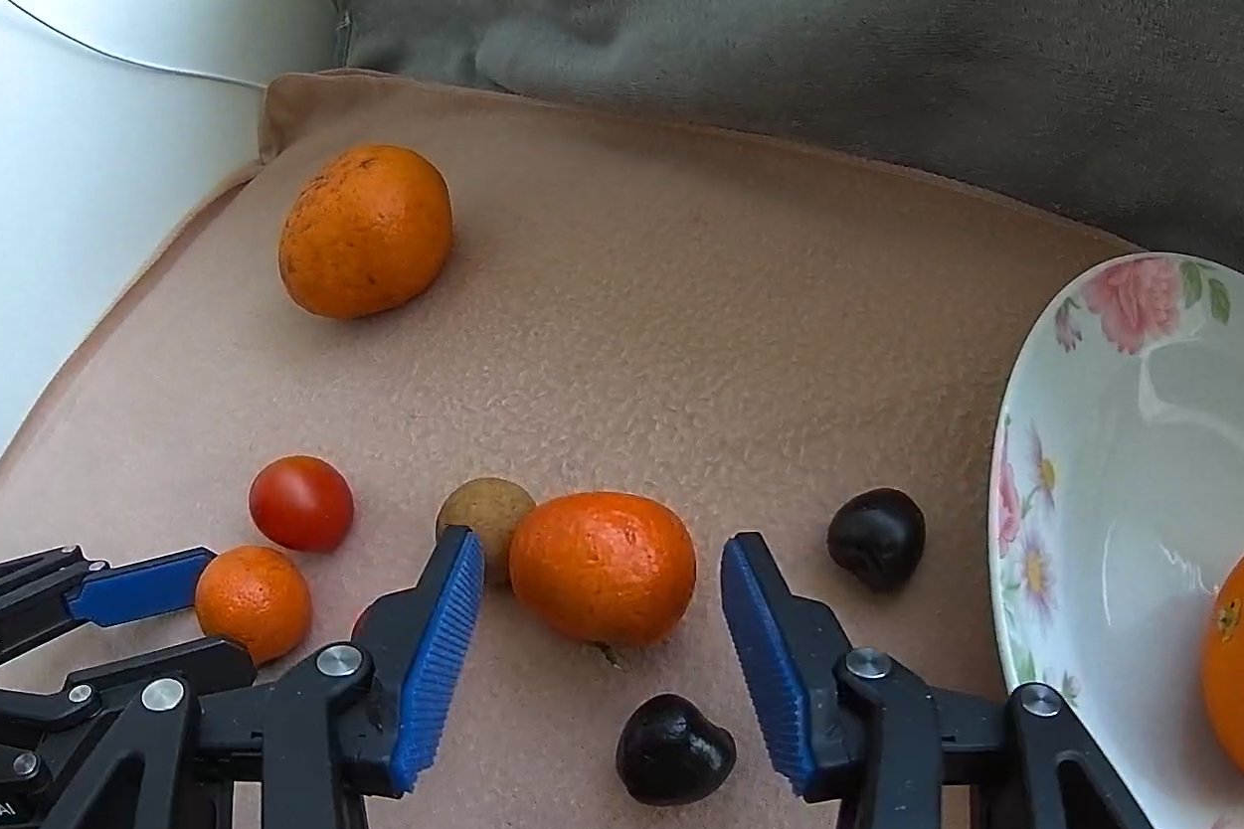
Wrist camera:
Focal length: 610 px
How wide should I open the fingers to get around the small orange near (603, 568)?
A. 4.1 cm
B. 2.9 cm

A. 4.1 cm

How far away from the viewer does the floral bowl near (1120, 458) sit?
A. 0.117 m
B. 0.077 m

A. 0.117 m

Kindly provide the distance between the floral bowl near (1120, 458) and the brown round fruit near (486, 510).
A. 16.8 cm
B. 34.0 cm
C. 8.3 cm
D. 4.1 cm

A. 16.8 cm

